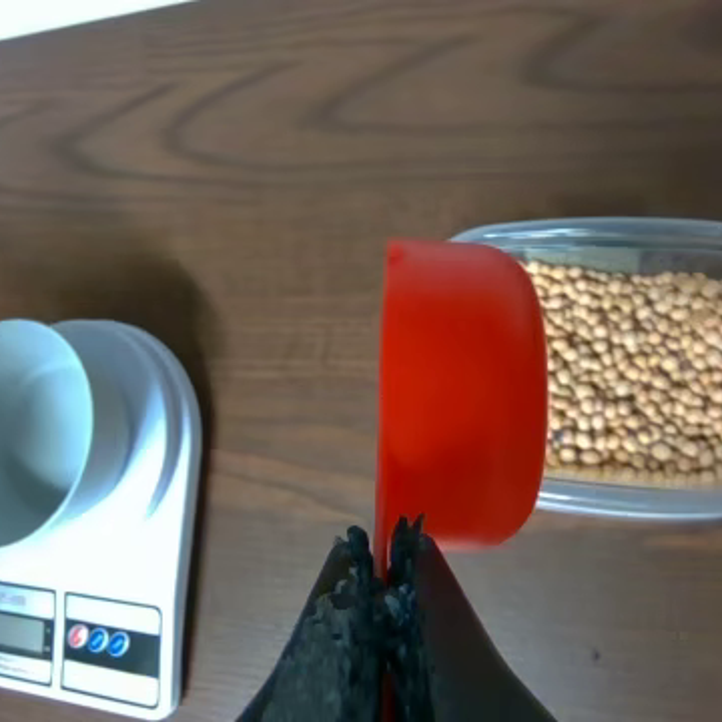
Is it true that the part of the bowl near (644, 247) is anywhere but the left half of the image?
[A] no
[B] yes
B
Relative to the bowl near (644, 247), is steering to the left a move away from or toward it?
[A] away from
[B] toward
A
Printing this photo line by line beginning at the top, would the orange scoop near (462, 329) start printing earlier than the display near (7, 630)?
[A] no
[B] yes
B
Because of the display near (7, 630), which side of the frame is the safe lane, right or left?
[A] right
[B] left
A
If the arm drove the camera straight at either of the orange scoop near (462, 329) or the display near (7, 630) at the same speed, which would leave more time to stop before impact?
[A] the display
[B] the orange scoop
A
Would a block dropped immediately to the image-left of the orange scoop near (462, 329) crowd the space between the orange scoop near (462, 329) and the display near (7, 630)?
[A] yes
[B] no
A
